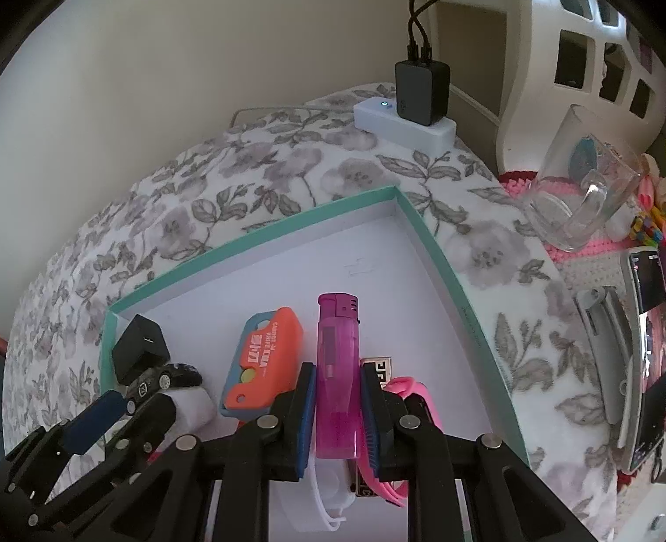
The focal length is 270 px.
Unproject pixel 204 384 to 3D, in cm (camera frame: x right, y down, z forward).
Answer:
(-9.6, 8.2, 17.0)

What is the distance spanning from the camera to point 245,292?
20.4 centimetres

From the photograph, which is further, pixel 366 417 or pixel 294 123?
pixel 294 123

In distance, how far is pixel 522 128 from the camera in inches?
7.51

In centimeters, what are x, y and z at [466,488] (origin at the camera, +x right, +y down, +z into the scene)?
(3.9, 6.2, 5.2)

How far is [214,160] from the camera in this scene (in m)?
0.332

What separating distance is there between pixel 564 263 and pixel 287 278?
0.241 meters

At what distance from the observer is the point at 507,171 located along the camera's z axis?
227mm

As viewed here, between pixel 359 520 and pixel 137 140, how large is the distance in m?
0.603

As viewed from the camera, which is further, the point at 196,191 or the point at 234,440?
the point at 196,191

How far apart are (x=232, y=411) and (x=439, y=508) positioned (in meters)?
0.112

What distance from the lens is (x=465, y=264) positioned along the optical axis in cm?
18.1

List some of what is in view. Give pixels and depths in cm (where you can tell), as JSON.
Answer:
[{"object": "teal-rimmed white tray", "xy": [444, 263], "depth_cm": 15.6}, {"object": "power strip", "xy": [405, 122], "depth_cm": 24.4}, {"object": "pink lighter", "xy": [337, 372], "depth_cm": 11.4}, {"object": "pink band", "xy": [413, 403]}]

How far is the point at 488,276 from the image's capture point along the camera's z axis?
6.82 inches

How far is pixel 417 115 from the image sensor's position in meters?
0.229

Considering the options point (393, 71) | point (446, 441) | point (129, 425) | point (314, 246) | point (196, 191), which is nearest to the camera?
point (446, 441)

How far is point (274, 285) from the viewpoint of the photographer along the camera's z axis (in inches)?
7.92

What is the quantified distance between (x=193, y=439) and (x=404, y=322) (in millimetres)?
140
